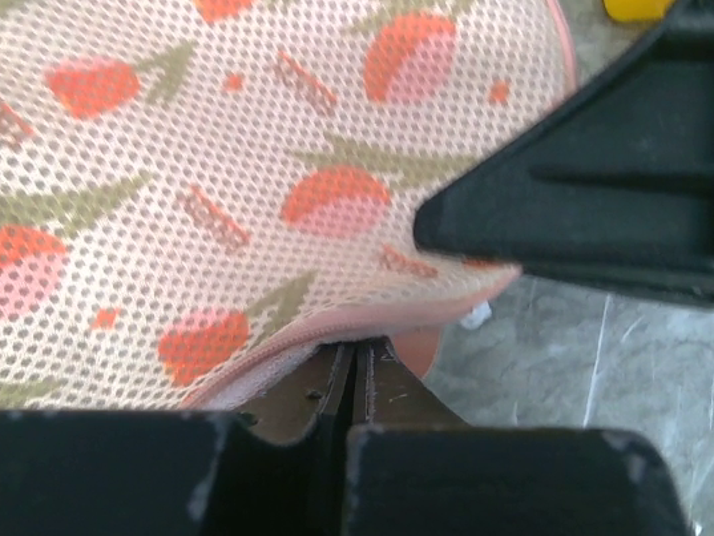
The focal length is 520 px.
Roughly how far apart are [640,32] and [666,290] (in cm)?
18.3

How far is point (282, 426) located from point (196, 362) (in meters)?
0.07

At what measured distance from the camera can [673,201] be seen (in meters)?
0.12

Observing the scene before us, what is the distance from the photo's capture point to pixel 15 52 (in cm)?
14.1

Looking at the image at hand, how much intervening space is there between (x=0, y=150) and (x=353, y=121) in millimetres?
91

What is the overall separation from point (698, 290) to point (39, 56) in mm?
186

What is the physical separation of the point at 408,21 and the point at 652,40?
0.07 meters

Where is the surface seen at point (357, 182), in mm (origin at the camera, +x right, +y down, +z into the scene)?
(0, -25, 150)

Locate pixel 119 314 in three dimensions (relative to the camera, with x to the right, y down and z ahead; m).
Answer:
(-0.061, 0.012, 0.135)

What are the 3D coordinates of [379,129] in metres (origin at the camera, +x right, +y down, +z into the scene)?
(0.007, -0.040, 0.151)

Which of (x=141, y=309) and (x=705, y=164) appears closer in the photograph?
(x=705, y=164)

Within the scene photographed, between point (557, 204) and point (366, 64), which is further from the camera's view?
point (366, 64)

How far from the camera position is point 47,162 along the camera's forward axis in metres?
0.14

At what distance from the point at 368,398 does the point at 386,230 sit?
2.79 inches

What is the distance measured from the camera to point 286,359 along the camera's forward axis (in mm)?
123

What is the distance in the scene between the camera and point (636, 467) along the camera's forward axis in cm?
3.1

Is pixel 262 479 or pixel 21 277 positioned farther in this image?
pixel 21 277

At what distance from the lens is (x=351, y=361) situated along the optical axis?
10.7 cm

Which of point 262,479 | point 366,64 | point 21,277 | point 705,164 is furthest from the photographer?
point 366,64

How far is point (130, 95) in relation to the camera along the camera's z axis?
14.4 centimetres

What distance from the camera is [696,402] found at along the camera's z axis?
0.25m

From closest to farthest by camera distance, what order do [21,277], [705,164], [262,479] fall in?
[262,479] < [705,164] < [21,277]

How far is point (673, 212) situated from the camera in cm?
11.7
